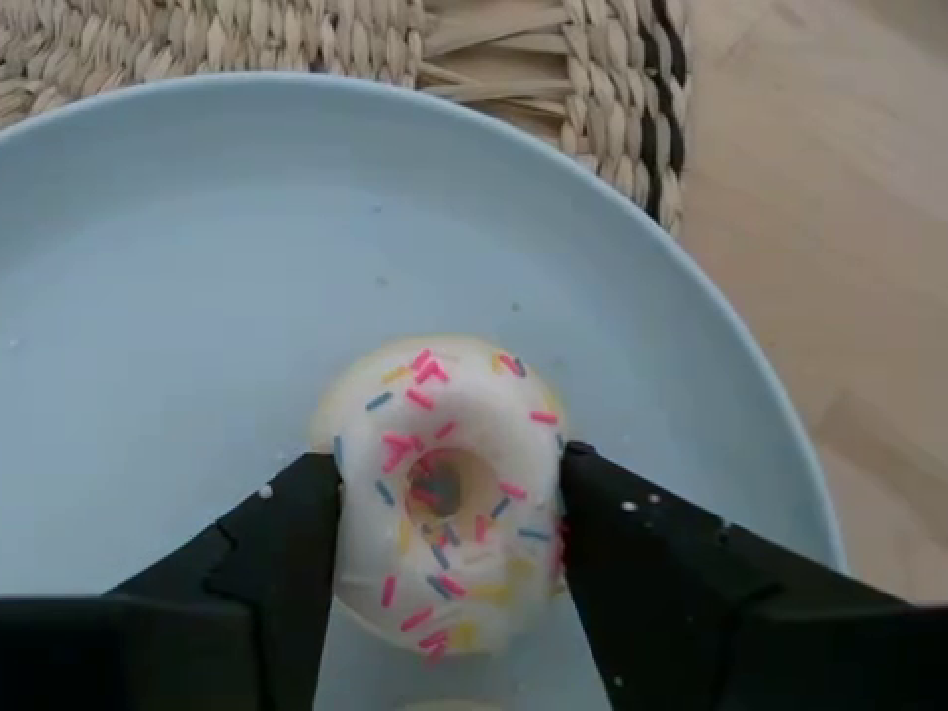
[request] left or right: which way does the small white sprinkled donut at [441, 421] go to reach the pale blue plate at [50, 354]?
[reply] left
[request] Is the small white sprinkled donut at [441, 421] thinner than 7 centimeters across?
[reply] yep
